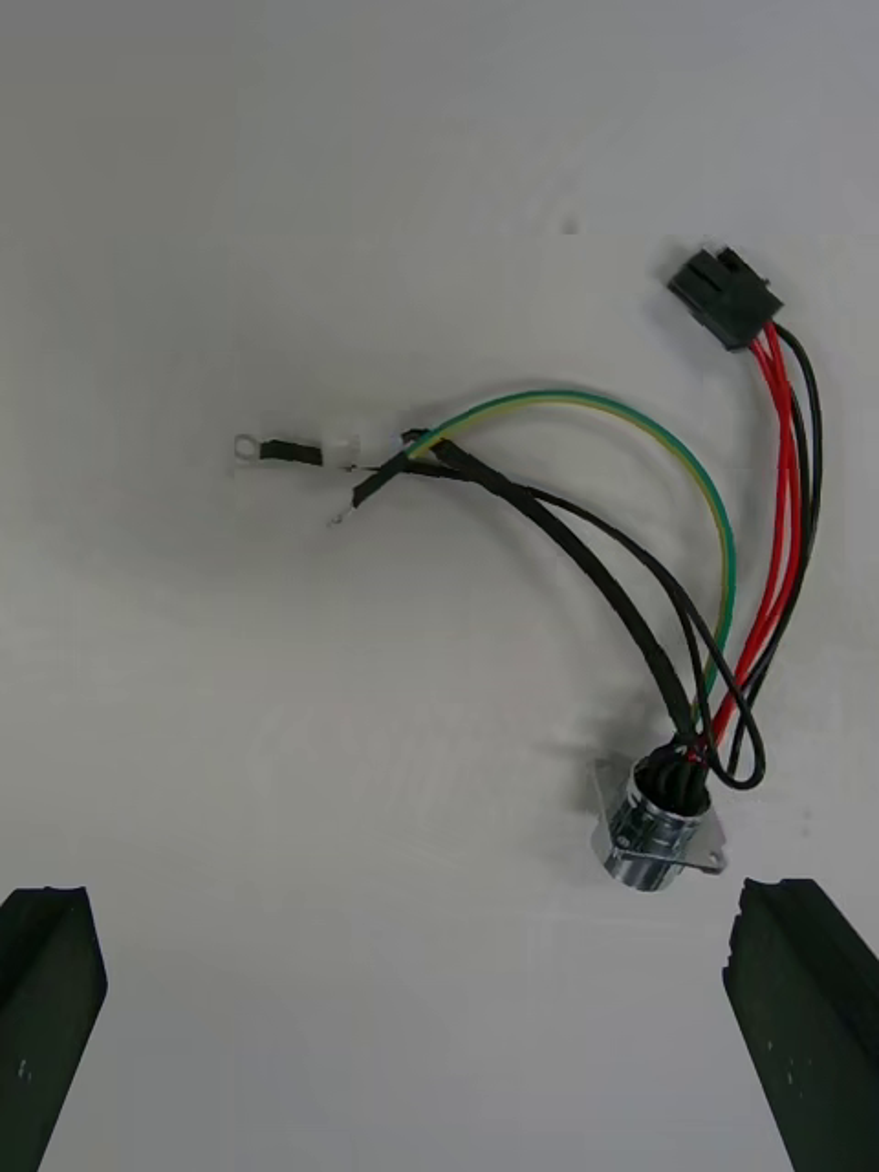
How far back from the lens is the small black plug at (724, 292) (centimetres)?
~18.7 centimetres
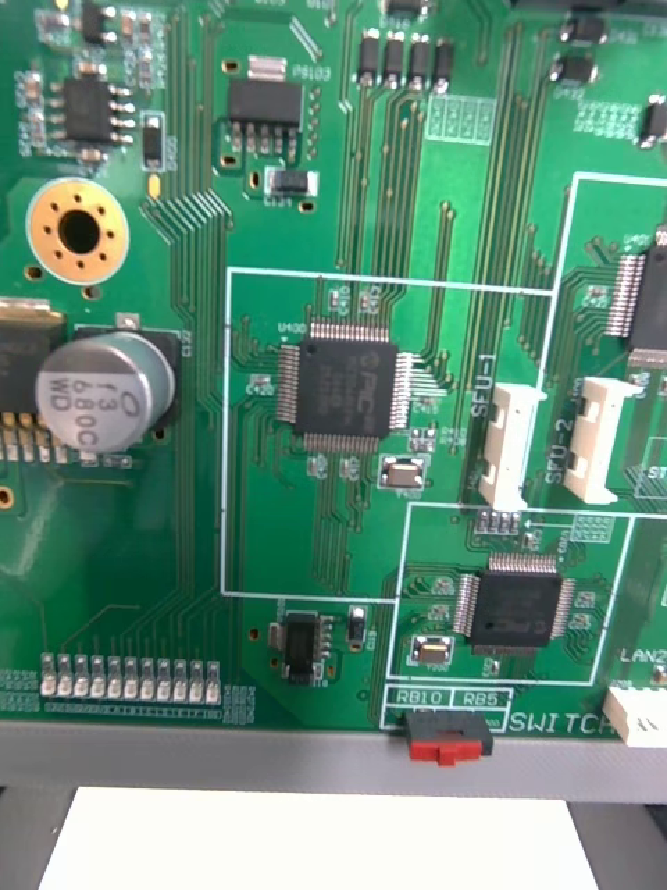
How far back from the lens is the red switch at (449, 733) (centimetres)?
~6.5 centimetres
